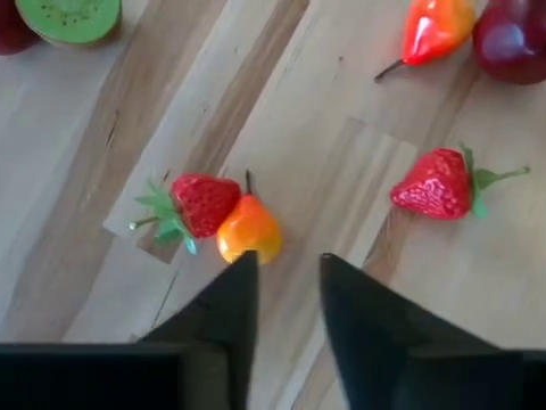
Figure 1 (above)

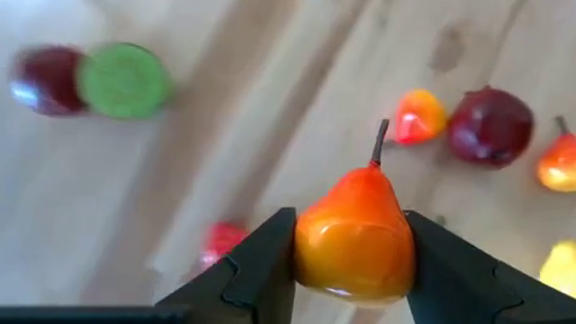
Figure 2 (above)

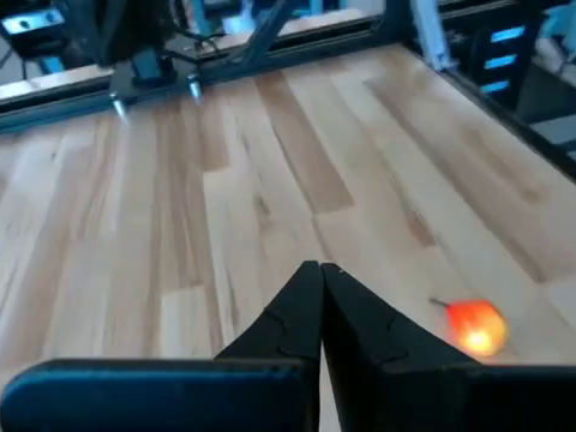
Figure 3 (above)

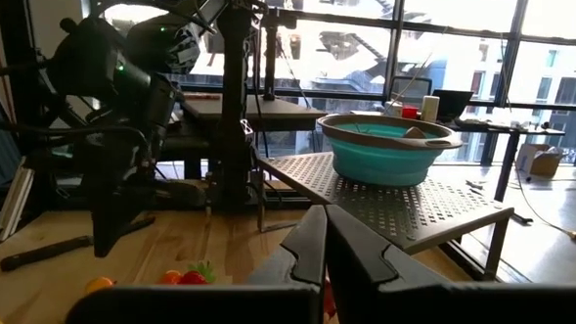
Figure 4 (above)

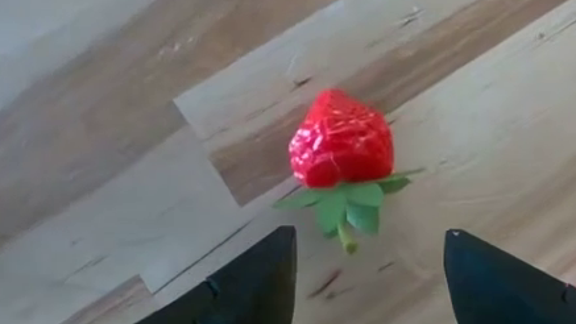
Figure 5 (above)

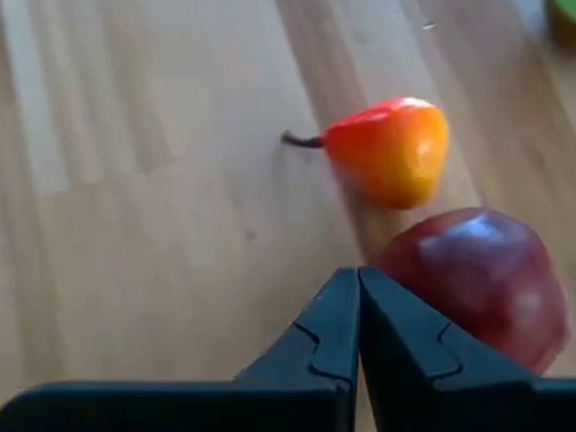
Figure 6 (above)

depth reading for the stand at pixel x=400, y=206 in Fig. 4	15 in
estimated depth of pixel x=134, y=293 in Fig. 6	5 in
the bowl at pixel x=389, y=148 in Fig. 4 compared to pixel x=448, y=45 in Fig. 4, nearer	The bowl at pixel x=389, y=148 in Fig. 4
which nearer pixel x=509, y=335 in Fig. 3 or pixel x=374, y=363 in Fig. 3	Pixel x=374, y=363 in Fig. 3
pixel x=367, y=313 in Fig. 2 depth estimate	9 in
